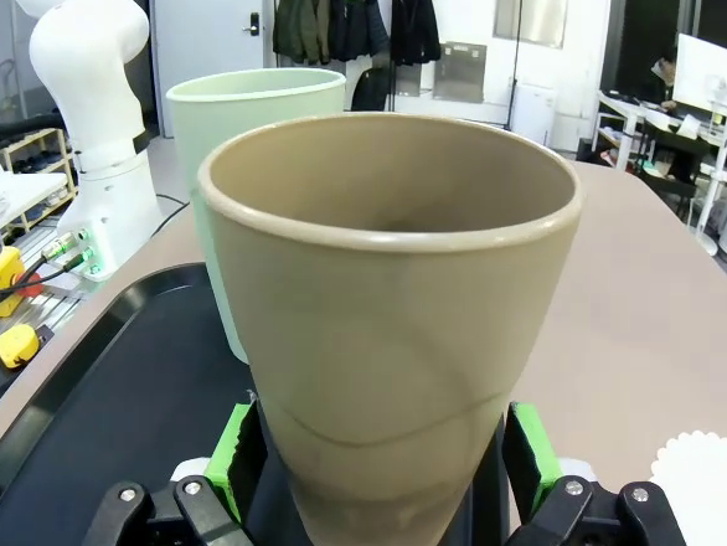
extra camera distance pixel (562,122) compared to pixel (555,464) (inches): 136
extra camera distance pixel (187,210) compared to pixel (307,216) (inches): 12
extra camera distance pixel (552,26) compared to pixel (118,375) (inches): 113
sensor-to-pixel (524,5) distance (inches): 121
